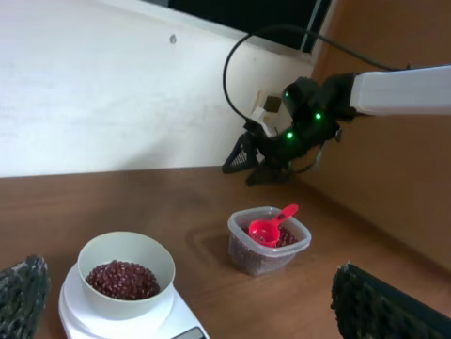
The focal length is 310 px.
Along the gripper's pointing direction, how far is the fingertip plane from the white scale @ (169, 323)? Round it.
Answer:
0.19 metres
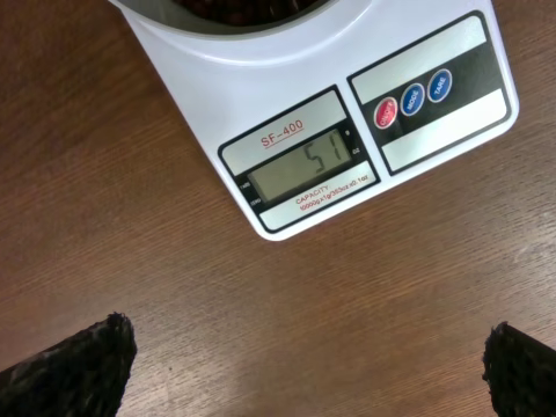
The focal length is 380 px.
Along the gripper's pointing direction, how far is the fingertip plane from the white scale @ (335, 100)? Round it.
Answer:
0.12 metres
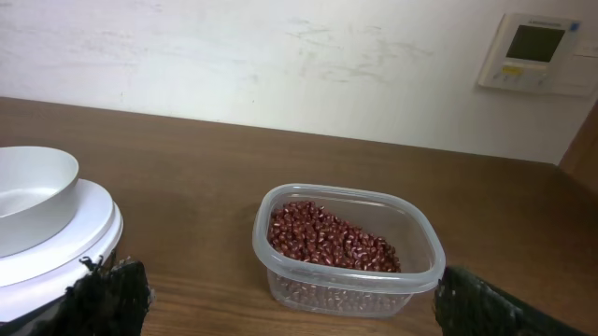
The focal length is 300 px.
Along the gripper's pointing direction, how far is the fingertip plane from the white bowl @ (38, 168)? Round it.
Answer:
0.20 metres
